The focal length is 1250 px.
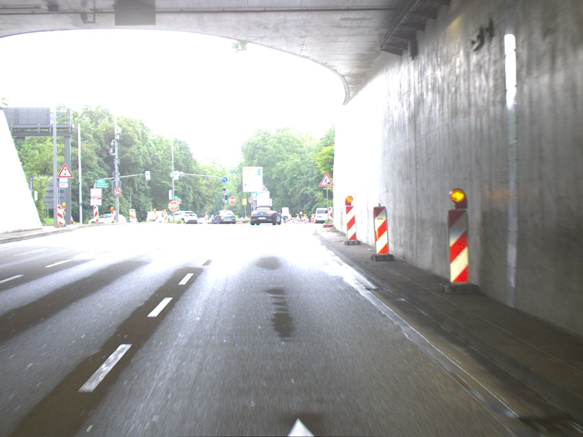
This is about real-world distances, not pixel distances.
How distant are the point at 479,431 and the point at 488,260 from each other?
949 cm

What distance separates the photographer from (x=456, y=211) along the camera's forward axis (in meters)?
20.8

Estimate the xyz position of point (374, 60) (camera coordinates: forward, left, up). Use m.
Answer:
(34.08, -2.25, 4.27)

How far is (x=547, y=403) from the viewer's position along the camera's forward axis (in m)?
8.93

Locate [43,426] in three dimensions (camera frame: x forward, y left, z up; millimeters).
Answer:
(8216, 1638, -1368)

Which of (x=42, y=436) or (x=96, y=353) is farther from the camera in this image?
(x=96, y=353)

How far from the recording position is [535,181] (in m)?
14.5

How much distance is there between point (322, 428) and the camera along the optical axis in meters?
8.15

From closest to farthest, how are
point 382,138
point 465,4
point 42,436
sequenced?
point 42,436, point 465,4, point 382,138

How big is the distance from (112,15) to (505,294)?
11272mm

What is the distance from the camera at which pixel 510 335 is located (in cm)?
1195

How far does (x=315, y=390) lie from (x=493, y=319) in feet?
14.1

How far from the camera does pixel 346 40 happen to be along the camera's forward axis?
2939cm

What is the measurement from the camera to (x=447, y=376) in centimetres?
1040

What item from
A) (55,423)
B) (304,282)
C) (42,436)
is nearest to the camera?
(42,436)

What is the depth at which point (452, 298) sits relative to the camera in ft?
53.7

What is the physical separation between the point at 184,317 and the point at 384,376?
5318mm

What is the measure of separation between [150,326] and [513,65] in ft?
18.1

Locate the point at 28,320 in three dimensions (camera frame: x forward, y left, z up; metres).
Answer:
(15.04, 3.18, -1.23)

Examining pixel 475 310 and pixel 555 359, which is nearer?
pixel 555 359

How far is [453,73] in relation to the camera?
20718 millimetres

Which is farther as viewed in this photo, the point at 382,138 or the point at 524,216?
the point at 382,138

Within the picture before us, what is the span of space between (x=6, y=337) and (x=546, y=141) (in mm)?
6271
